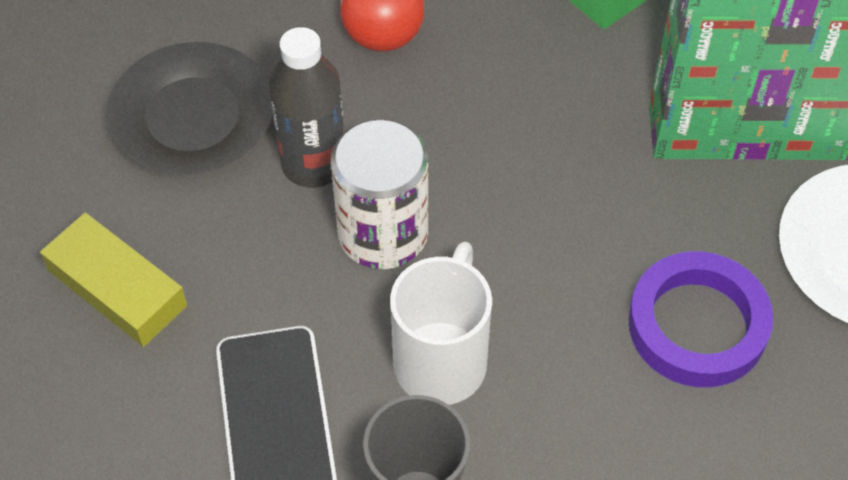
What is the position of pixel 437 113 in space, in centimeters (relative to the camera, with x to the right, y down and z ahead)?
(1.2, -11.0, 125.9)

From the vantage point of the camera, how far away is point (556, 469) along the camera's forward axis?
107.9cm

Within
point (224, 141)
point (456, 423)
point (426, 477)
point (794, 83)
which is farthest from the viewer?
point (224, 141)

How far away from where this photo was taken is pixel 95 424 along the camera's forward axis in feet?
3.608

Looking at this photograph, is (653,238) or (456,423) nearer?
(456,423)

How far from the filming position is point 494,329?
1144mm

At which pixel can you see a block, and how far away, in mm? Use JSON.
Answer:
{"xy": [114, 279], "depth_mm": 1135}

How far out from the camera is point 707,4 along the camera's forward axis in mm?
1067

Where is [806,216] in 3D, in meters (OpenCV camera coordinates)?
(0.313, -0.019, 1.186)

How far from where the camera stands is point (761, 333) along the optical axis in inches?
43.85

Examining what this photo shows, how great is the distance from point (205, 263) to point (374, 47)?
24.8 cm

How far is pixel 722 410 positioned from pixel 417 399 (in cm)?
25.8

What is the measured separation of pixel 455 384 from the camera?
108.2 cm

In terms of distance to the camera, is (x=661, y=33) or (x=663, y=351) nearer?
(x=663, y=351)

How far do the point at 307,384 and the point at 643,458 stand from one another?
260 millimetres

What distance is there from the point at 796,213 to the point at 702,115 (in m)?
0.111

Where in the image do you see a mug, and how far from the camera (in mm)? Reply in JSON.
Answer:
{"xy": [441, 315], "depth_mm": 1131}

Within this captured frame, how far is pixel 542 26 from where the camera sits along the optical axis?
131.2cm

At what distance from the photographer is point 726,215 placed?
3.941 feet
